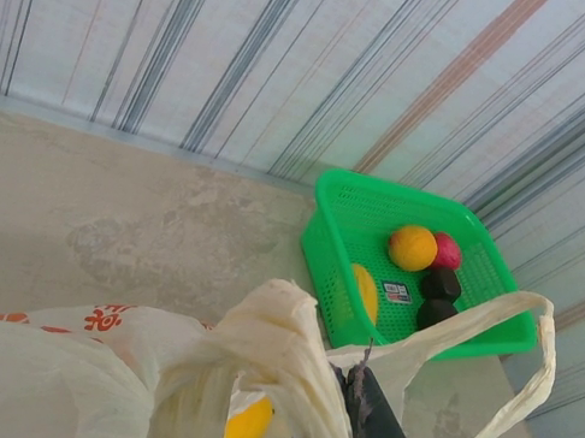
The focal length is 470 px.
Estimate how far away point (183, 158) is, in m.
0.620
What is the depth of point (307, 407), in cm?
7.0
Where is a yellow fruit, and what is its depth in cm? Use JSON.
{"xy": [246, 428], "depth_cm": 37.4}
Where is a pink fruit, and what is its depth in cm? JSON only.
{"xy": [449, 254], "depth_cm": 75.1}
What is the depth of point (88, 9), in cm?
46.1
